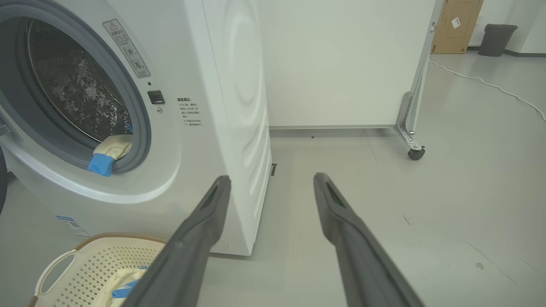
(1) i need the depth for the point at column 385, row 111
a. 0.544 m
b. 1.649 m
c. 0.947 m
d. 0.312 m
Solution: c.
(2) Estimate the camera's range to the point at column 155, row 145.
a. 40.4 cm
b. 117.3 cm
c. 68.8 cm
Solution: a.
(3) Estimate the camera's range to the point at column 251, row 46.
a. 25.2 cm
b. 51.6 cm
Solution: b.
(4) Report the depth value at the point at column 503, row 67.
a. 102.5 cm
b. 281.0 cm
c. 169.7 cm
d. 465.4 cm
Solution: c.
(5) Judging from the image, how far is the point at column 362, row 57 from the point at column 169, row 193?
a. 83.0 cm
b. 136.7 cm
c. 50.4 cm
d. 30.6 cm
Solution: a.
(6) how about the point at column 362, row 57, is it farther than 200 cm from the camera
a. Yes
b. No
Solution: b.
